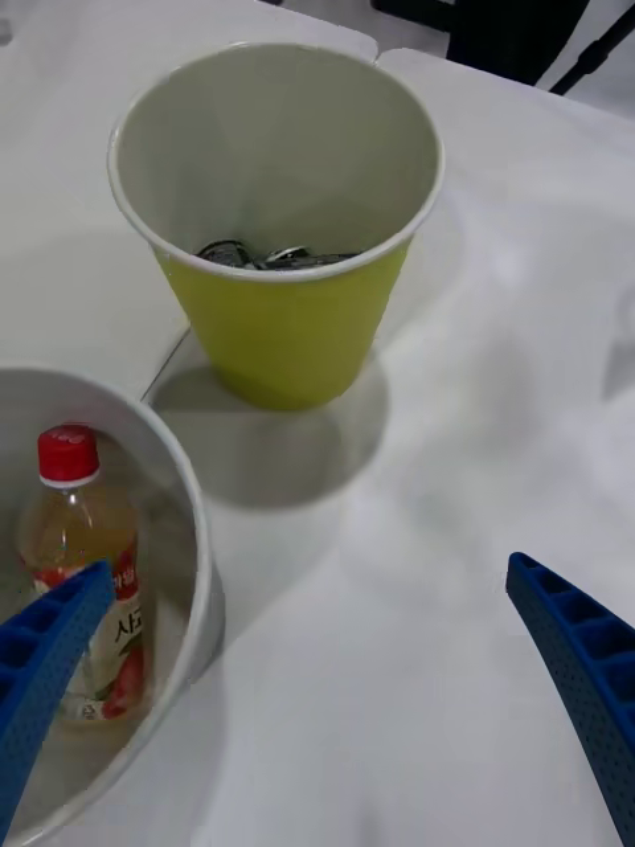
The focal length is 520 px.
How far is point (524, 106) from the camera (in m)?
0.677
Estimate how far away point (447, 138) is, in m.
0.650
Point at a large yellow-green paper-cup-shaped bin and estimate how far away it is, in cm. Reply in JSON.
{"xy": [265, 148], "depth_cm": 41.6}
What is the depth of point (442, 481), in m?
0.475
